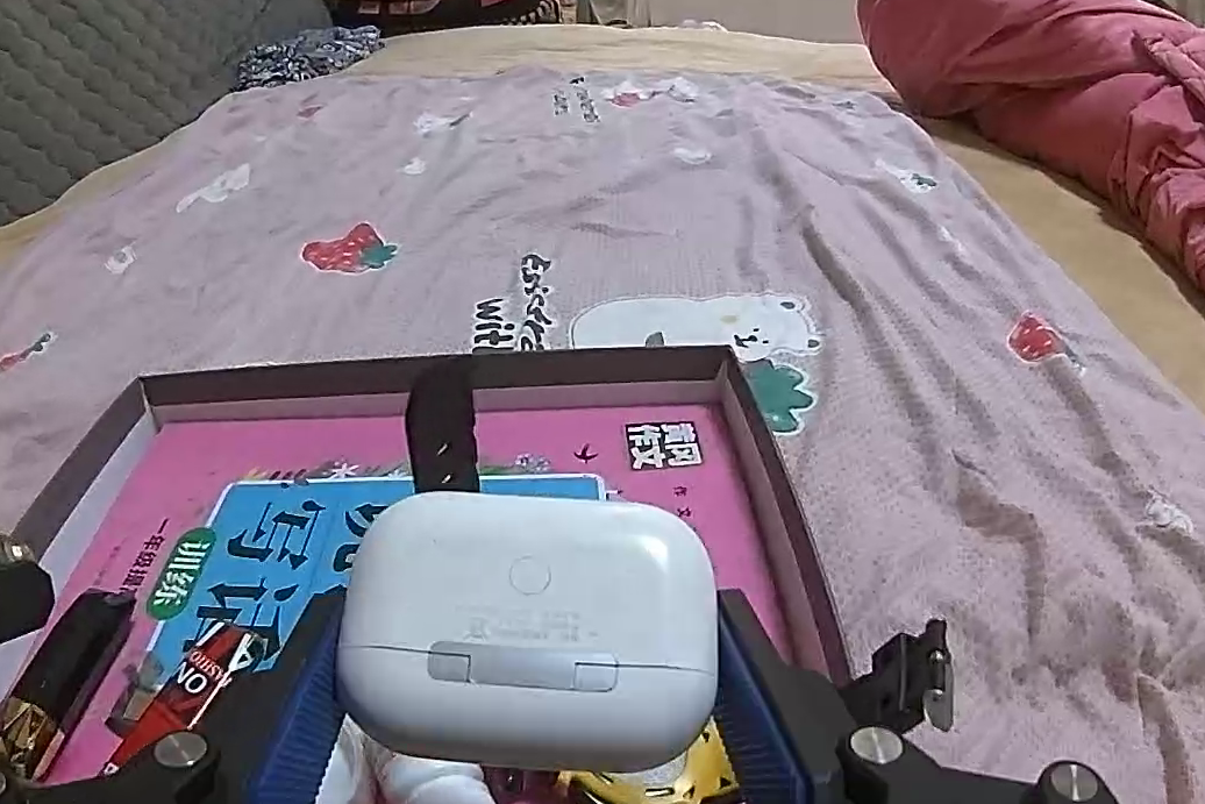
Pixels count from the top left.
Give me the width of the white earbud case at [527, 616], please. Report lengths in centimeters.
5.6 cm, roughly.
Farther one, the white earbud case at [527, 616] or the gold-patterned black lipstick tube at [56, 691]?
The gold-patterned black lipstick tube is the farther one.
